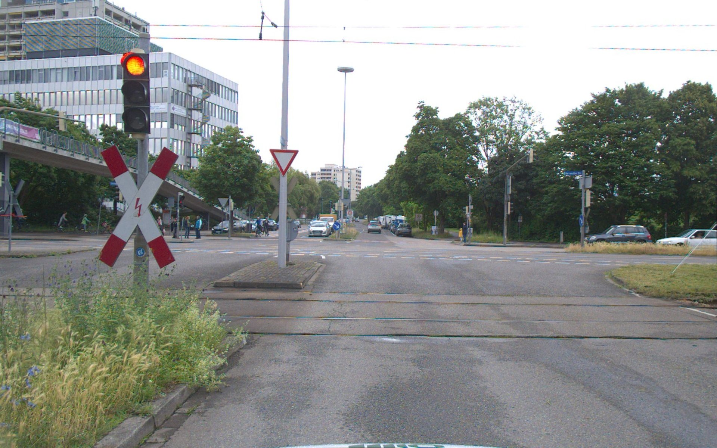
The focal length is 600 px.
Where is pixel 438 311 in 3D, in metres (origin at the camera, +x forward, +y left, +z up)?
(10.46, -1.30, -1.51)

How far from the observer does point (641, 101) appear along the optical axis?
53.7 m

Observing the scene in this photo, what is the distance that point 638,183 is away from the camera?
5117 cm

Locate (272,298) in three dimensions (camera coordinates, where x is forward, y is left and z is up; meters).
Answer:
(11.72, 1.79, -1.45)

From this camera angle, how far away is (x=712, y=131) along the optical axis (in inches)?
2034

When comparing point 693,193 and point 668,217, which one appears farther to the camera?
point 668,217

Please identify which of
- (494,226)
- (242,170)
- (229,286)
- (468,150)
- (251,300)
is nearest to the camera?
(251,300)

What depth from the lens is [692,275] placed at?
1684cm

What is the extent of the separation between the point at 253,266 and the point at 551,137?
157 ft

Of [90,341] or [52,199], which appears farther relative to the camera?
[52,199]

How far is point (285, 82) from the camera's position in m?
17.2

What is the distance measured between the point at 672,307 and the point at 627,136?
49464 millimetres

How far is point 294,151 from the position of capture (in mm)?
17299

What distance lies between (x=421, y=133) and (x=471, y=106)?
253 inches

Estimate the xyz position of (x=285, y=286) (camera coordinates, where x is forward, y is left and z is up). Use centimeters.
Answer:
(1360, 177, -142)

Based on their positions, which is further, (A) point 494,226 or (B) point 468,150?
(A) point 494,226

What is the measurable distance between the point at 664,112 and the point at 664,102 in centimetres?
108

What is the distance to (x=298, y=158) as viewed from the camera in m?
17.1

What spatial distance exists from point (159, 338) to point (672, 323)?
8.20 metres

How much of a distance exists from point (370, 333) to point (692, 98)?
54.4 meters

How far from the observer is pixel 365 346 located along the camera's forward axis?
295 inches

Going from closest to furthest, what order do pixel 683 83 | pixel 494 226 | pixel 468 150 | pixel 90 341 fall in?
pixel 90 341
pixel 683 83
pixel 468 150
pixel 494 226

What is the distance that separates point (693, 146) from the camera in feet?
176
